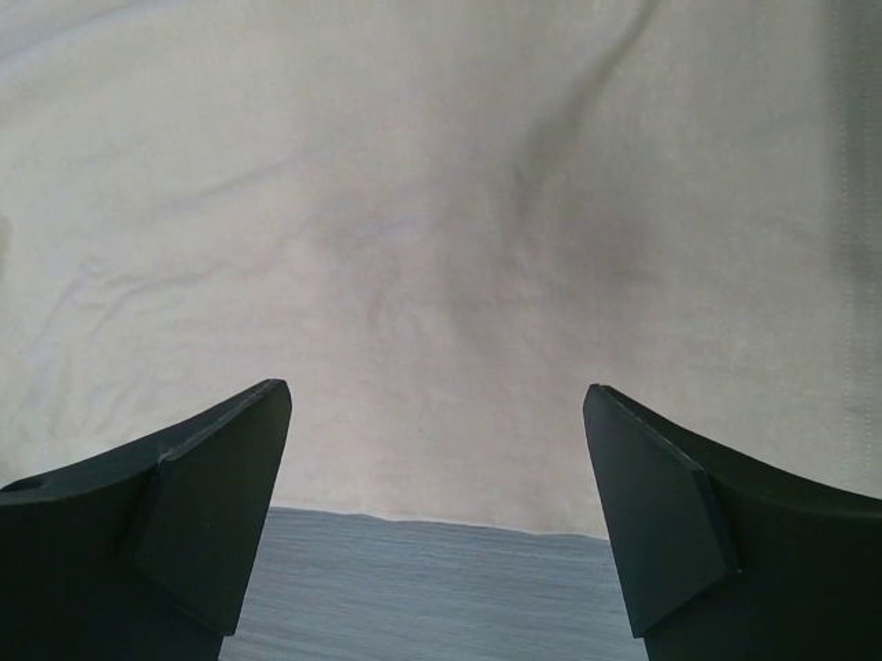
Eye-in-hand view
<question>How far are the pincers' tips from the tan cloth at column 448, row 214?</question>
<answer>approx 118 mm</answer>
